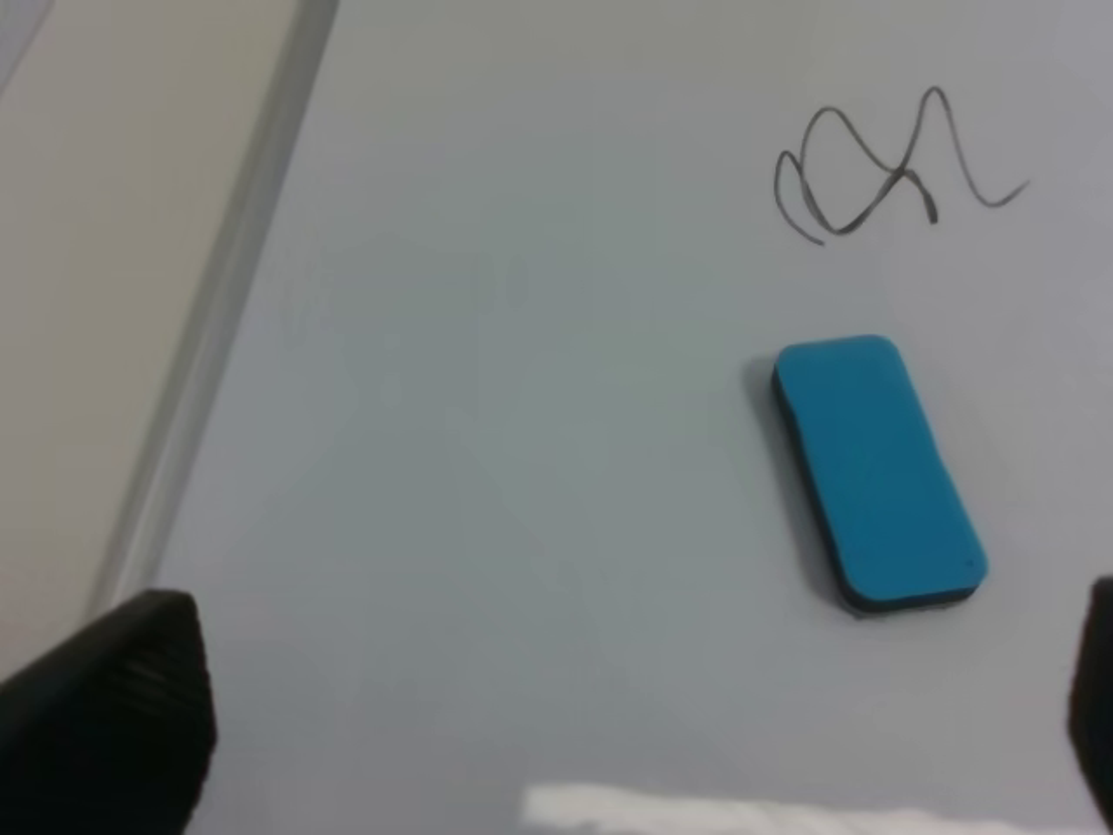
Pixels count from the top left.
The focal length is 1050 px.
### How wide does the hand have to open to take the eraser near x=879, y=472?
A gripper closing on the eraser near x=879, y=472 needs an opening of about 0.045 m.

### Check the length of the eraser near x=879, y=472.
End to end, the eraser near x=879, y=472 spans about 0.095 m.

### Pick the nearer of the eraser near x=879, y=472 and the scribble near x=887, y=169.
Between the eraser near x=879, y=472 and the scribble near x=887, y=169, the lens is nearest to the eraser.

